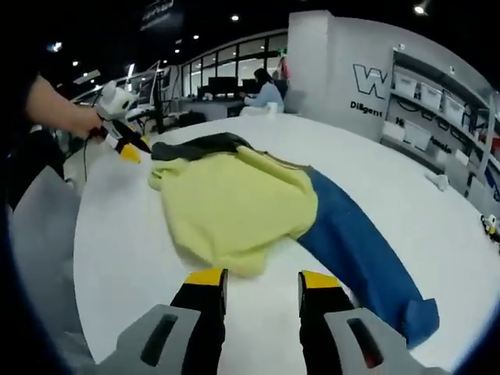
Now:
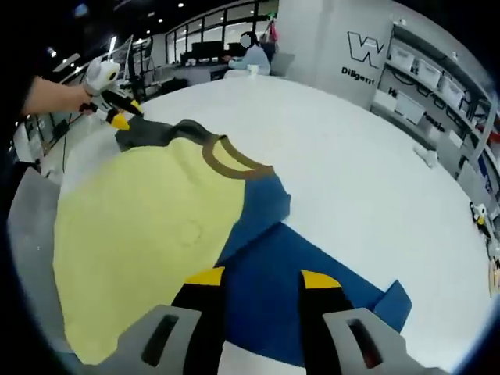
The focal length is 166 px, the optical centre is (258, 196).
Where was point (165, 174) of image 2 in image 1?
[210, 202]
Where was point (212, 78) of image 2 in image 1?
[228, 114]
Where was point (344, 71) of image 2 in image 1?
[352, 105]
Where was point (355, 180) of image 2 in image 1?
[382, 209]
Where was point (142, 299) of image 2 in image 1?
hidden
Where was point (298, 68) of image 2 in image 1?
[309, 105]
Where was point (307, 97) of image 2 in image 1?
[326, 134]
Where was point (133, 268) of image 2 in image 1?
hidden
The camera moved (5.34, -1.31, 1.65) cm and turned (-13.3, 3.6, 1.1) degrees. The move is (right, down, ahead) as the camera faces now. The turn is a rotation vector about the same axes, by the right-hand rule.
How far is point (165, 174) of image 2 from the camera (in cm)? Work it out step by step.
Match in image 1: (210, 202)
Lens distortion: too large to triangulate
Estimated depth ≈ 22.5 cm
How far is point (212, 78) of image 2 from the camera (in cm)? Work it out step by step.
Match in image 1: (228, 114)
Lens distortion: too large to triangulate
Estimated depth ≈ 171.3 cm
